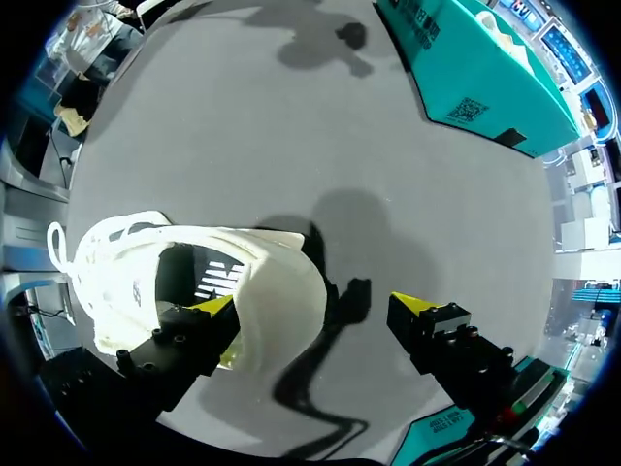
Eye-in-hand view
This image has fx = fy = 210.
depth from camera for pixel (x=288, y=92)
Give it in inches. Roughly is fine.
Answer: Roughly 8 inches.
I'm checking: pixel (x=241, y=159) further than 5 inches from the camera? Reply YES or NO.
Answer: YES.
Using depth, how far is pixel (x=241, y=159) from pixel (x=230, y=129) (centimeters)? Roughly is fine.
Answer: Best guess: 4 centimeters.
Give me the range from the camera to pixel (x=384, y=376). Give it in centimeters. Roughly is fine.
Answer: Pixel (x=384, y=376) sits about 16 centimeters away.
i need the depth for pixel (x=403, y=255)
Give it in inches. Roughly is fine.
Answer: Close to 7 inches.
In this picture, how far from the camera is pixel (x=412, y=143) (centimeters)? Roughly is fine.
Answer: I'd estimate 19 centimeters.
